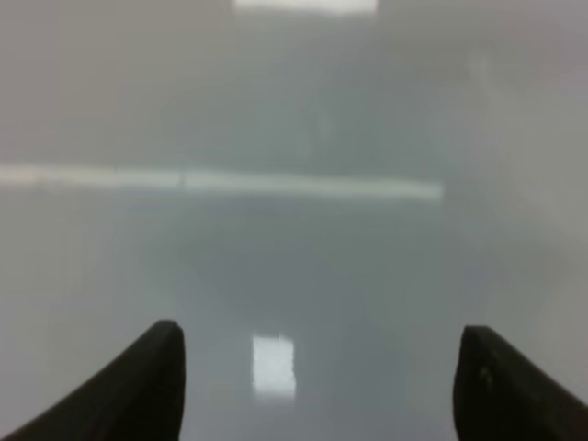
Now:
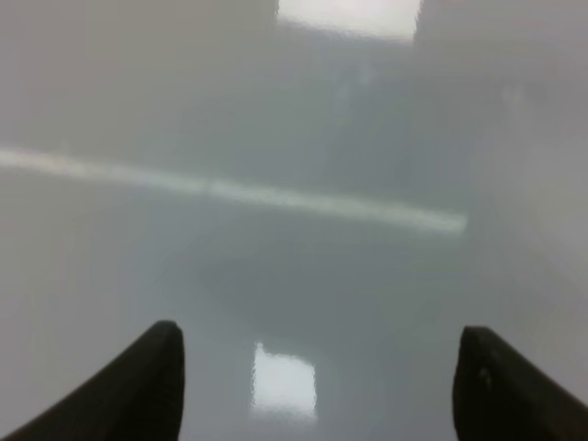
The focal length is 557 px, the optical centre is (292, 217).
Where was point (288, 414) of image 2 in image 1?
out of view
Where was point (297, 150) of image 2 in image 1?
[248, 211]
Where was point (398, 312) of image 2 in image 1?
[373, 364]
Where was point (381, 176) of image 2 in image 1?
[339, 228]
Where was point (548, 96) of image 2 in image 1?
[499, 127]
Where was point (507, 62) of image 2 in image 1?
[452, 97]
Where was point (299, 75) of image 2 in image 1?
[241, 134]
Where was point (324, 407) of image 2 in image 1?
out of view
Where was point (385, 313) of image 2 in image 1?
[361, 367]
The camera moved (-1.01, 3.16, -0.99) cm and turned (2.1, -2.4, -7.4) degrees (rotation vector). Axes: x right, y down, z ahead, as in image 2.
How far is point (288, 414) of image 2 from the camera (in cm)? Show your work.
Same point in image 1: out of view, so can't triangulate
Depth ≈ 23.5 cm
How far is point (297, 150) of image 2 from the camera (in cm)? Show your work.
Same point in image 1: (248, 211)
Lens distortion: small
Without the rotation = (248, 211) rotated by (-2.1, 2.4, 7.4) degrees = (271, 227)
Shift in y = 227 − 150 = 77 px
Pixels from centre = 227 − 217 = 10 px
Depth = (focal length × move down − pixels from centre × move ahead) ÷ shift = (557 × 3.16 − 10 × (-0.99)) ÷ 77 = (1760.12 − (-9.9)) ÷ 77 = 1770.02 ÷ 77 = 23.0 cm
